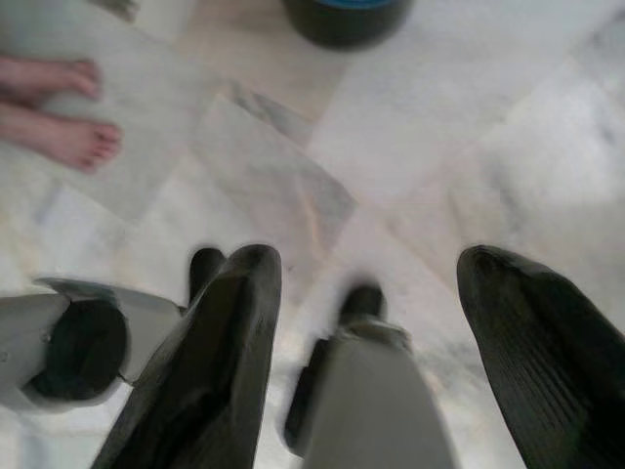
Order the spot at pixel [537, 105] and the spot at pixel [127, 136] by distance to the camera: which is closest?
the spot at pixel [537, 105]

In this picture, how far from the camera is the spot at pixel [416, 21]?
654 mm

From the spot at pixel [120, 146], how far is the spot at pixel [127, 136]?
22 mm

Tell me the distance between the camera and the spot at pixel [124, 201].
721 mm

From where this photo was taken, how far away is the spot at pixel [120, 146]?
733 mm

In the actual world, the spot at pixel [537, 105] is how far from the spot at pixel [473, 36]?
153 mm

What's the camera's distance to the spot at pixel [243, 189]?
686 mm

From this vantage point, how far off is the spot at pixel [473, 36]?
642 mm

